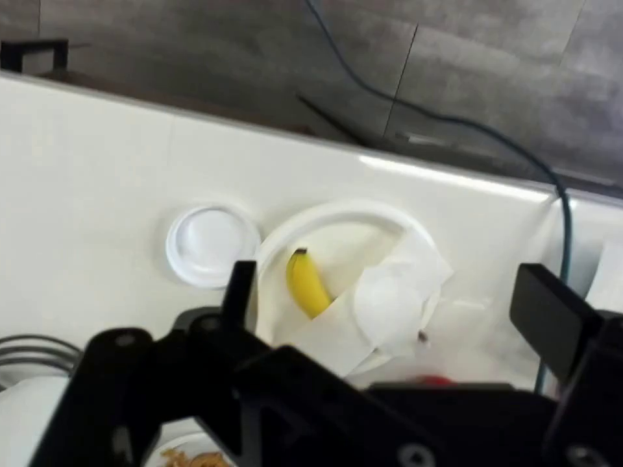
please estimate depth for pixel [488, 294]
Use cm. 55
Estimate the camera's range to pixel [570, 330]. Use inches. 5
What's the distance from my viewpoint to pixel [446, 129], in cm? 138
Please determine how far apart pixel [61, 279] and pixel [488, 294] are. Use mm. 455
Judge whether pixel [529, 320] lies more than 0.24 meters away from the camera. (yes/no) no
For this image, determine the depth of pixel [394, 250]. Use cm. 50
